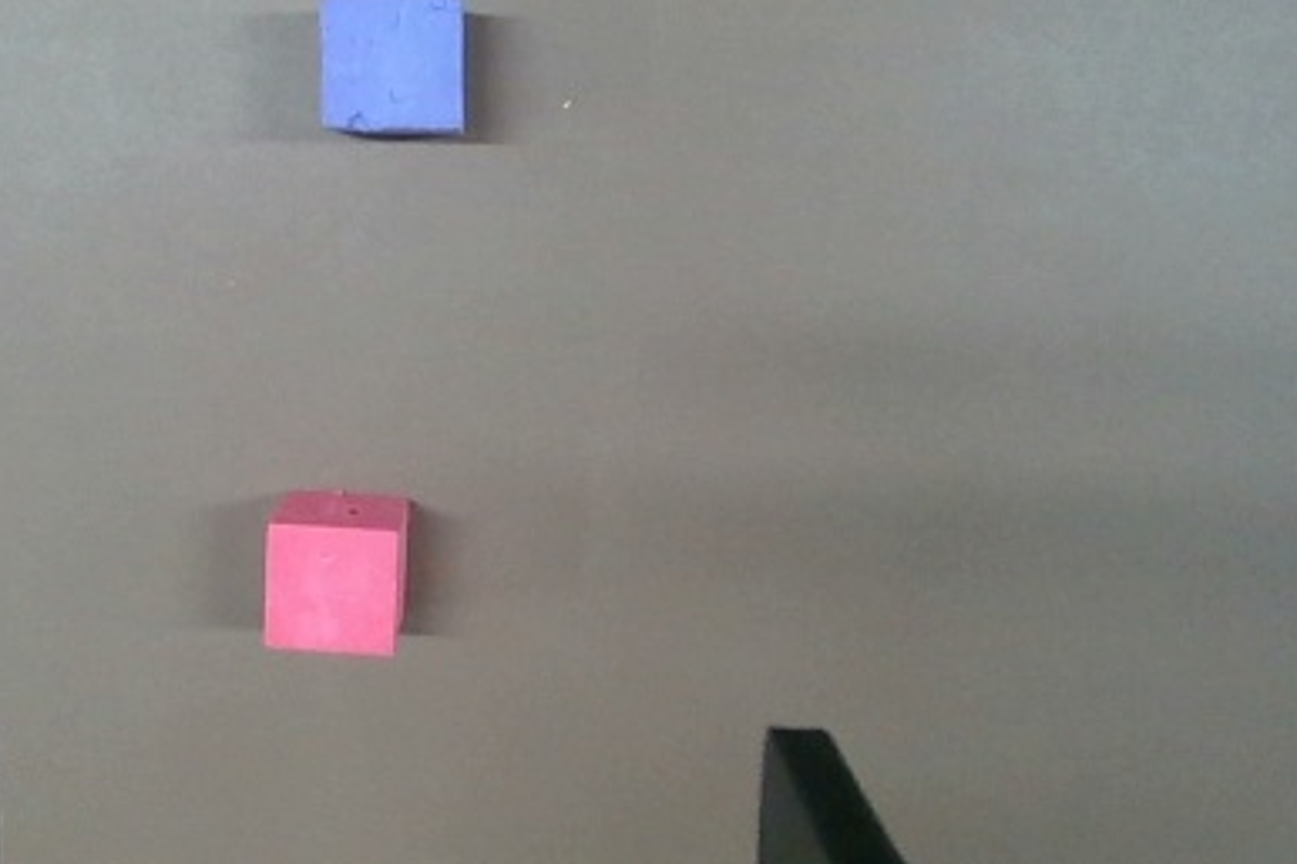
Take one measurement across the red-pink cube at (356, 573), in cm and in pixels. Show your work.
True span ≈ 6.3 cm
Edges: (268, 567), (405, 577)
Apparent span = √((405 − 268)² + (577 − 567)²) = 137 px
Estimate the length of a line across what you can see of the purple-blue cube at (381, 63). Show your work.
True span ≈ 6.0 cm
Edges: (325, 65), (463, 61)
Apparent span = √((463 − 325)² + (65 − 61)²) = 138 px
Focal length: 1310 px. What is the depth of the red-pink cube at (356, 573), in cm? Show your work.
Distance = focal length × true span ÷ apparent span = 1310 × 6.3 ÷ 137 = 60.2 cm
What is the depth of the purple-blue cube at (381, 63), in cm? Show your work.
Distance = focal length × true span ÷ apparent span = 1310 × 6.0 ÷ 138 = 57.0 cm
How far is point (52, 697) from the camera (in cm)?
66.0
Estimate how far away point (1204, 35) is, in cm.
61.4
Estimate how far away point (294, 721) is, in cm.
65.8
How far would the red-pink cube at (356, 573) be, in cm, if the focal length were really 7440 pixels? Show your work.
Distance = focal length × true span ÷ apparent span = 7440 × 6.3 ÷ 137 = 342.1 cm
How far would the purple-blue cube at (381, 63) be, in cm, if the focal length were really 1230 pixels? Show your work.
Distance = focal length × true span ÷ apparent span = 1230 × 6.0 ÷ 138 = 53.5 cm
